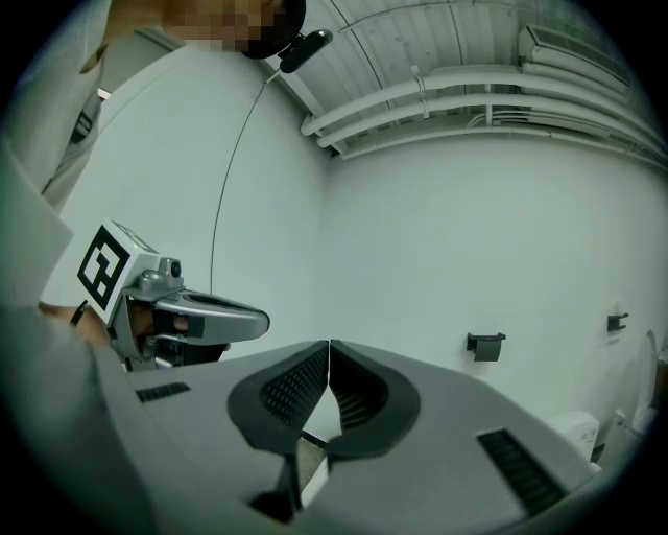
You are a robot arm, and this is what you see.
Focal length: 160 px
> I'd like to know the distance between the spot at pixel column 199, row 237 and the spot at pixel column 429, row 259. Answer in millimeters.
1168 millimeters
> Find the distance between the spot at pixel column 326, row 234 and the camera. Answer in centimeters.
128 centimeters
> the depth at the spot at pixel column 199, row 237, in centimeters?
54 centimeters
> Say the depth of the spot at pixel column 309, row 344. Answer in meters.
0.10 meters
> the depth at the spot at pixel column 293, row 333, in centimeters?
99 centimeters
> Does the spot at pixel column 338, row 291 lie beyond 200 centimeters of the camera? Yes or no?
No
